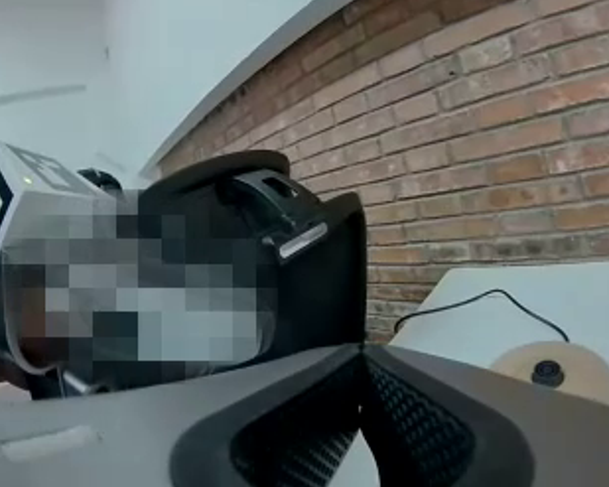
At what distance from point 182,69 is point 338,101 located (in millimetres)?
726

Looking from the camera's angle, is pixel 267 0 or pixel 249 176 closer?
pixel 249 176

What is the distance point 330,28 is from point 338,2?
12.0 centimetres

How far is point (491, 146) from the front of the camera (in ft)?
1.65

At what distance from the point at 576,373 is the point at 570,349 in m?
0.04

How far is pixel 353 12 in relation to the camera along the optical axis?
60.4cm

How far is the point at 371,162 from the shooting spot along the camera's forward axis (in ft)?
2.42

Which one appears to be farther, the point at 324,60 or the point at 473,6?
the point at 324,60

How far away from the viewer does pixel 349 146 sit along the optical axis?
0.77 metres

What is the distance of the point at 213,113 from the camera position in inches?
48.82

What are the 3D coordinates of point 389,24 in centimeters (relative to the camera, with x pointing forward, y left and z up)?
(55.5, -17.7, 50.2)

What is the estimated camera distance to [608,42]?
26.7 centimetres

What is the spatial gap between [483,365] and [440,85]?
0.54 metres

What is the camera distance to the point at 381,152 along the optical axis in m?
0.70

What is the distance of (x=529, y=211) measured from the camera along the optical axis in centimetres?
49.1

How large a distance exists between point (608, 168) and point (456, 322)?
401 mm

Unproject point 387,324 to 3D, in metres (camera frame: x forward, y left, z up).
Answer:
(0.914, -0.253, -0.261)

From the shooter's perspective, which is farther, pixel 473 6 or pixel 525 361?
pixel 473 6

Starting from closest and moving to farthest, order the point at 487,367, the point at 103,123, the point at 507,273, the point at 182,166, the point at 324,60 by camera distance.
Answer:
the point at 487,367
the point at 507,273
the point at 324,60
the point at 182,166
the point at 103,123

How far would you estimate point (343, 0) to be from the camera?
1.795ft

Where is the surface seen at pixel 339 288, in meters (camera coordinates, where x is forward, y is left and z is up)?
(0.546, -0.063, -0.084)

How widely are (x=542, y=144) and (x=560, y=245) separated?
21.1 centimetres

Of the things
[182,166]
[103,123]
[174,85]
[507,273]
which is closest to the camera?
[507,273]
